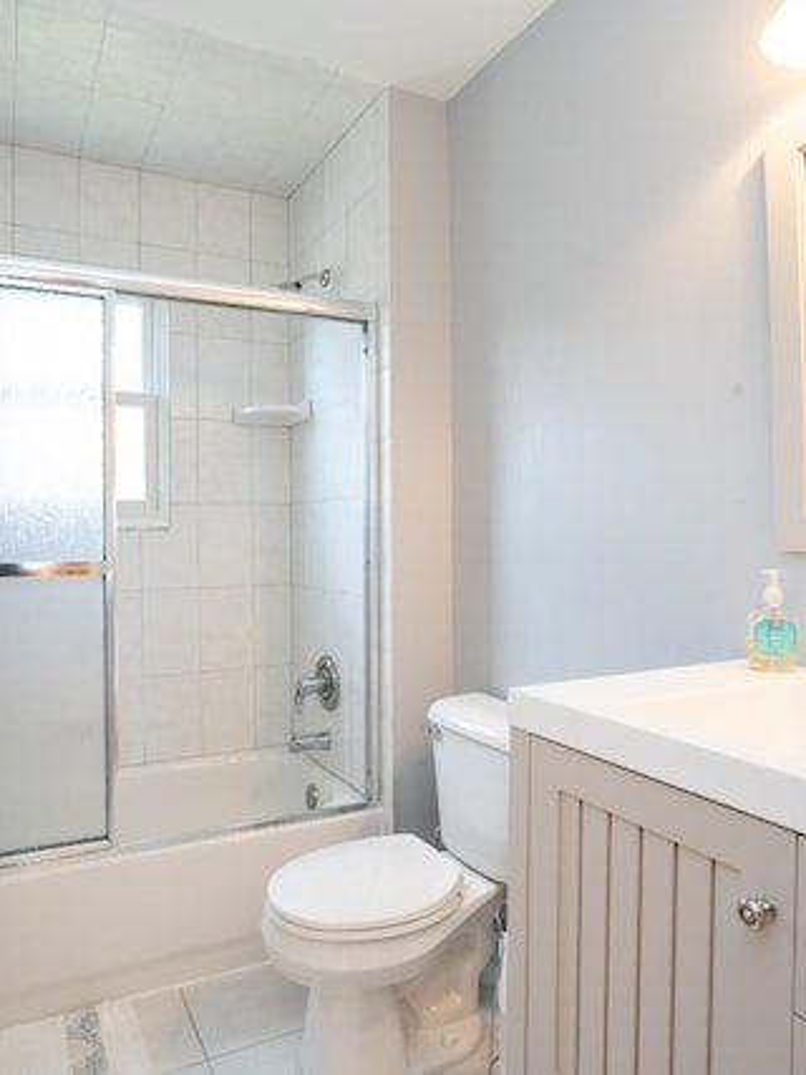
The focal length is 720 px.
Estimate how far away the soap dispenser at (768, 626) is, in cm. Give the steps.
Edge pixels: (772, 568), (771, 671)
Physical size ~ 16.8 cm
Apparent size = sqrt((772 - 771)**2 + (671 - 568)**2) = 103 px
Depth = focal length * physical size / apparent size = 720 * 16.8 / 103 = 117.4 cm
